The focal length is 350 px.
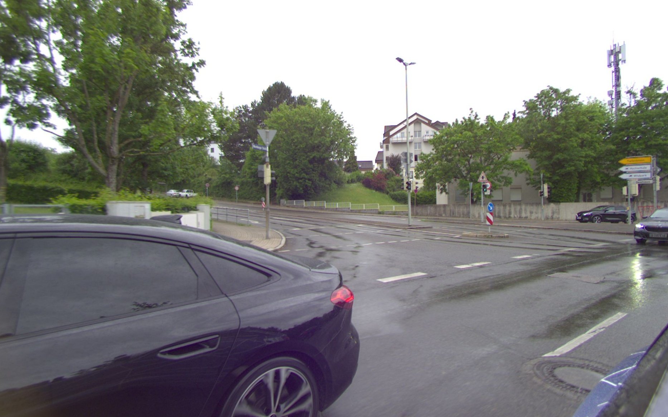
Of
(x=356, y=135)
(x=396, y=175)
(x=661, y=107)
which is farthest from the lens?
(x=396, y=175)

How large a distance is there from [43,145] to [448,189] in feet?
139

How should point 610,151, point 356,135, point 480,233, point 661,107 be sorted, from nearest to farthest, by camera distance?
point 480,233
point 661,107
point 610,151
point 356,135

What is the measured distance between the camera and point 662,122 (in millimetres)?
33293

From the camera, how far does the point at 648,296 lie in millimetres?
21141

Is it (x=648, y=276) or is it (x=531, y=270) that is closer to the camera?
(x=531, y=270)

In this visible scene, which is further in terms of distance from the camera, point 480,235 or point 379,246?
point 480,235

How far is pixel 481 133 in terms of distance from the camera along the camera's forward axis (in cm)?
3571

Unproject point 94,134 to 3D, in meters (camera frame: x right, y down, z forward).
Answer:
(-12.91, -3.84, 18.88)

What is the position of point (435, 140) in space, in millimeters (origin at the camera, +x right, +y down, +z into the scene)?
(11631, -7480, 40806)

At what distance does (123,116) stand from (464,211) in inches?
1279

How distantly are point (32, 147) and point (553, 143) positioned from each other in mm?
48323

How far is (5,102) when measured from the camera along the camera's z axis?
16101 mm

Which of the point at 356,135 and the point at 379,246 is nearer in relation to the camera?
the point at 379,246

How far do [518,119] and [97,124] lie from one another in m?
41.4

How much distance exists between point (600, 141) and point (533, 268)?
121ft

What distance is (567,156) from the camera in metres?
35.1

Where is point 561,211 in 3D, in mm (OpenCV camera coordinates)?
(22760, 288, 35913)

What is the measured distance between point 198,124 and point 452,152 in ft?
101

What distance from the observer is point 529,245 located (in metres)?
13.9

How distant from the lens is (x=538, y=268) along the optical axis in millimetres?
8693

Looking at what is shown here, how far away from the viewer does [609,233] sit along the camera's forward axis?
61.9 feet

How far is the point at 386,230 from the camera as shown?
63.9 feet
